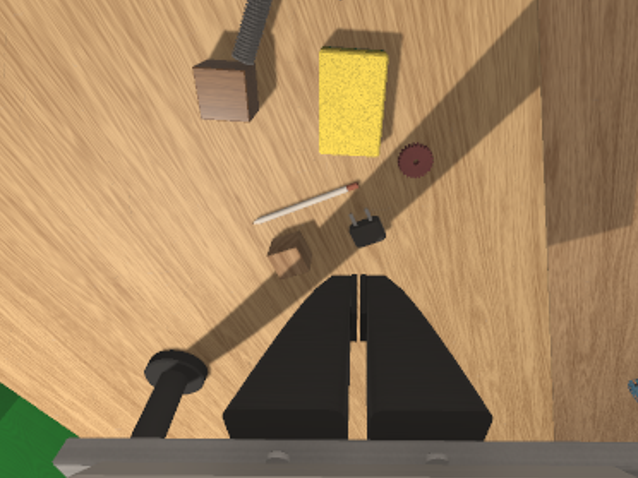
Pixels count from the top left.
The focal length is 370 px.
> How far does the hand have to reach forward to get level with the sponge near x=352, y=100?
~24.8 cm
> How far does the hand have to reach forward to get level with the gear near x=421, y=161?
~26.7 cm
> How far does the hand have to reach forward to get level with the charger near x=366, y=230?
~25.3 cm
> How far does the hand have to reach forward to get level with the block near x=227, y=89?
~23.0 cm
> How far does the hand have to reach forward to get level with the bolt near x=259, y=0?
~24.9 cm
